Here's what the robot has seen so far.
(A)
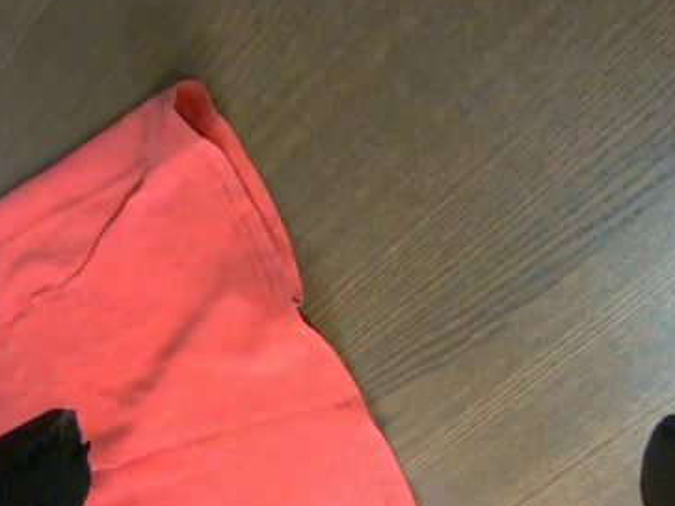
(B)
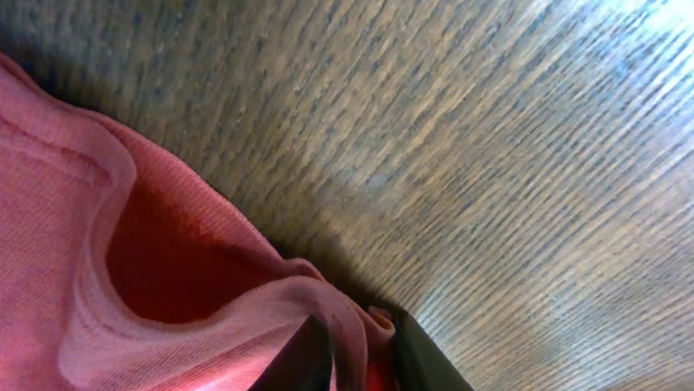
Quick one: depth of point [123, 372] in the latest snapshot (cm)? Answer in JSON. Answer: {"result_cm": 9.8}
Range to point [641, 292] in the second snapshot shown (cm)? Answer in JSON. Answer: {"result_cm": 8.4}
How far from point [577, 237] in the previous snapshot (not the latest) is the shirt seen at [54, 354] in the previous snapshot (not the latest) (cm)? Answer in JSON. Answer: {"result_cm": 28.7}
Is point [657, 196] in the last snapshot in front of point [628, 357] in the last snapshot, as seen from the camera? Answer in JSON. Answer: {"result": true}
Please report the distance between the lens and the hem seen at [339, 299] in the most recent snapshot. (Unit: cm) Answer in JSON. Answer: {"result_cm": 8.1}
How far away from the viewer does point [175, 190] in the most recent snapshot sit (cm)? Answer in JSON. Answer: {"result_cm": 7.1}
